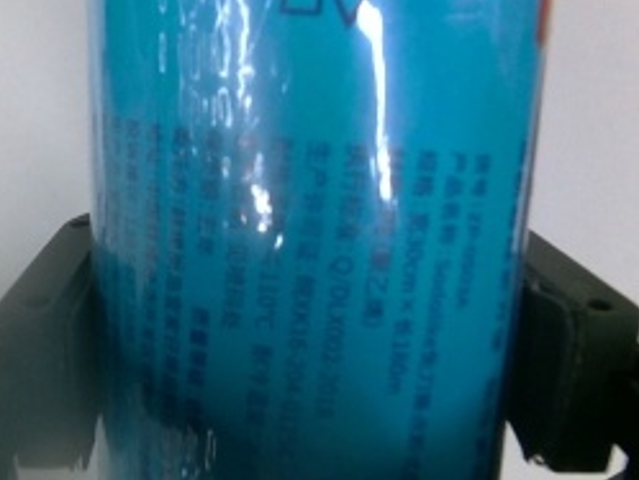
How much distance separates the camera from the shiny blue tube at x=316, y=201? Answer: Depth: 52mm.
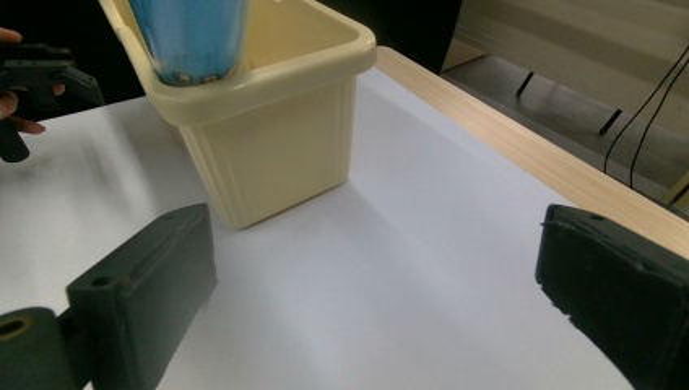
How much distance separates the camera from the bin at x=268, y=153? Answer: Depth: 280mm.
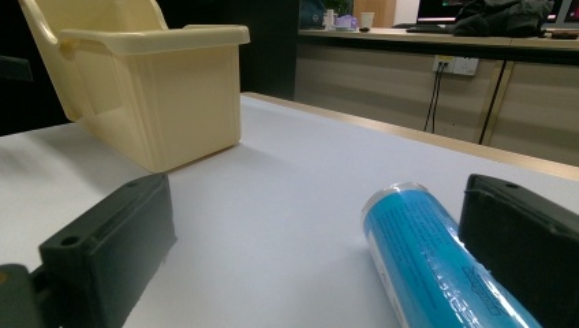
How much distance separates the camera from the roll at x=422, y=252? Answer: Depth: 159mm.
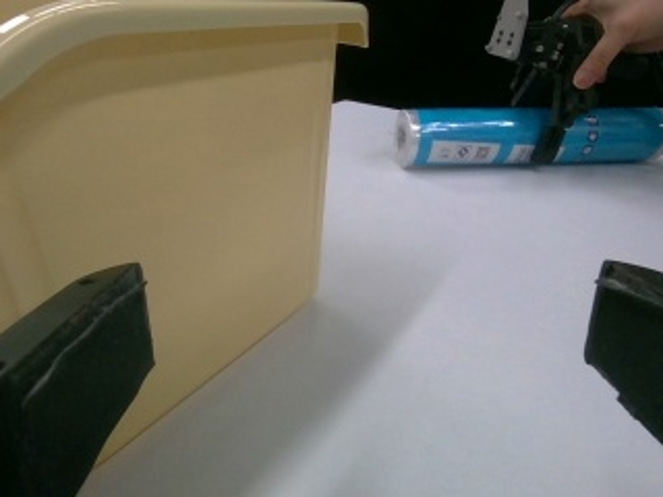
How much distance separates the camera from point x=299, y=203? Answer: Depth: 220mm.
